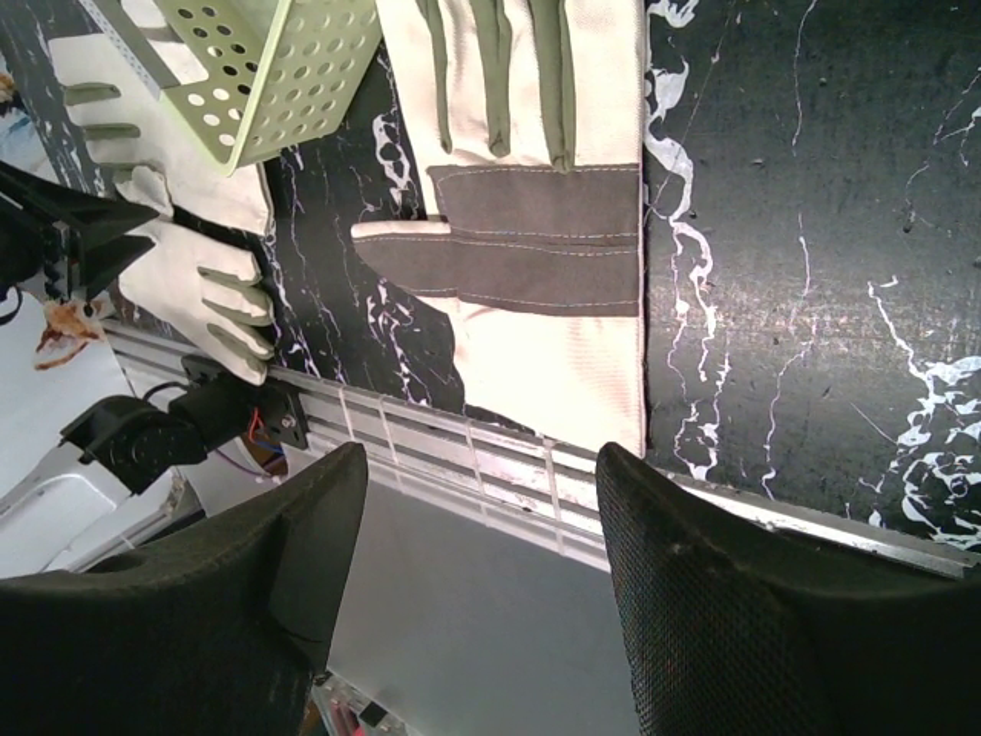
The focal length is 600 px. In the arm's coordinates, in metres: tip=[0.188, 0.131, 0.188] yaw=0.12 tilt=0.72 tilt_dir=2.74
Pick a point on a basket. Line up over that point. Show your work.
Basket: at (287, 62)
Spot straight below the gripper: (723, 260)
Offset right in the image ≈ -0.196 m
Offset up in the image ≈ 0.076 m
Image right, in the arm's axes = (cos(yaw), sin(yaw)) = (cos(0.12), sin(0.12)) = (0.993, 0.120)
Image up, in the arm's axes = (-sin(yaw), cos(yaw)) = (-0.120, 0.993)
Move = offset right × image right + offset up × image up = -0.196 × (0.993, 0.120) + 0.076 × (-0.120, 0.993) = (-0.204, 0.052) m
Goal = tip + move = (0.188, 0.131) + (-0.204, 0.052) = (-0.016, 0.183) m
Length of the move = √((-0.204)² + 0.052²) = 0.211 m
Lined up to begin with (within 0.02 m)? 0.211 ≥ 0.02, so no
